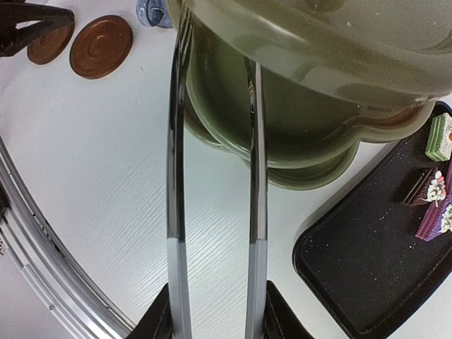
Counting only the direction the gripper points, the black tray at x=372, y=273 is ahead of the jaw tips by 119 mm.
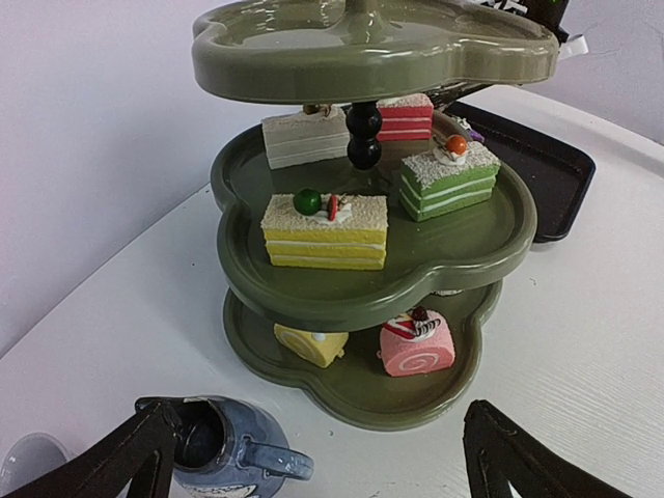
Counting only the direction the gripper points, the pink cake at x=416, y=347 is ahead of the jaw tips by 133 mm.
